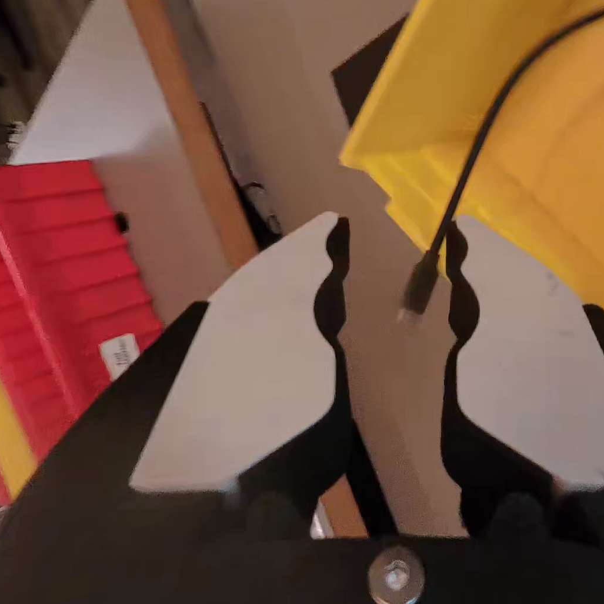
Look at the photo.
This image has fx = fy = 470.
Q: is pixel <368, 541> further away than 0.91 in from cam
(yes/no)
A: Yes
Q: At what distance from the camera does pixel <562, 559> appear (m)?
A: 0.050 m
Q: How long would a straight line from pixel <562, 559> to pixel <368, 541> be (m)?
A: 0.021 m
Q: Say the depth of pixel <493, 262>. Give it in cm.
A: 9.9 cm
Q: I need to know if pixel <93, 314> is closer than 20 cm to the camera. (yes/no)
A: No
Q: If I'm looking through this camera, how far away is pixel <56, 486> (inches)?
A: 2.9 in
